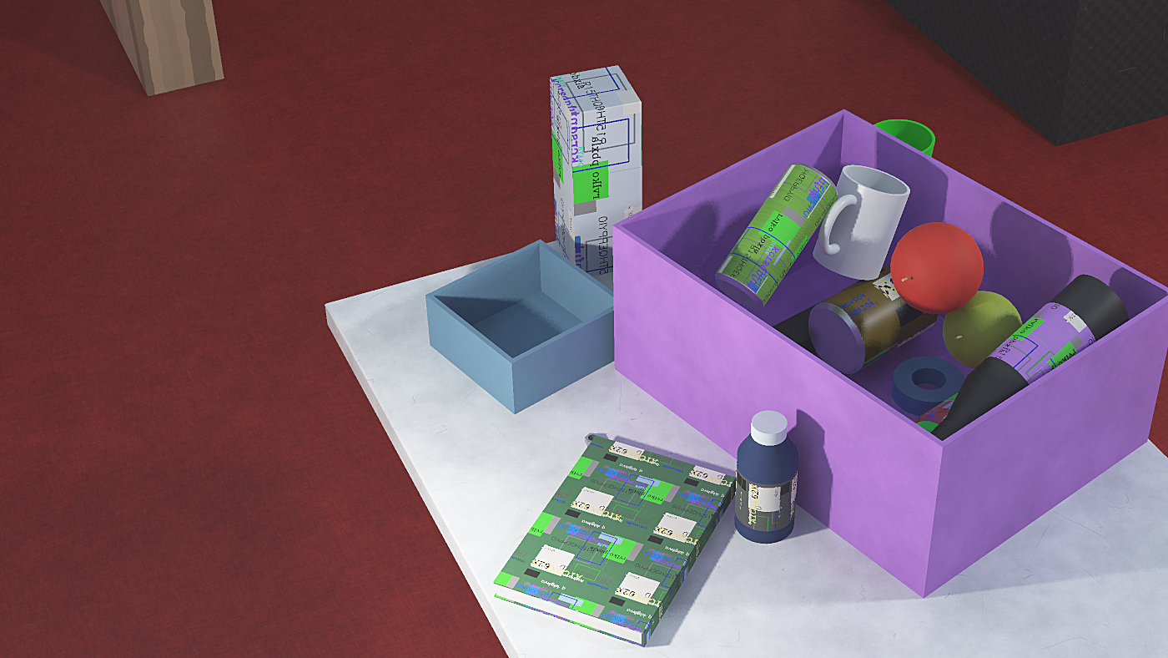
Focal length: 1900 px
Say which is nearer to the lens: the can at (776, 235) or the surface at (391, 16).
The can at (776, 235)

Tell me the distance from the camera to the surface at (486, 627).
2.53 meters

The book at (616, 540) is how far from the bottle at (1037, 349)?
0.39 meters

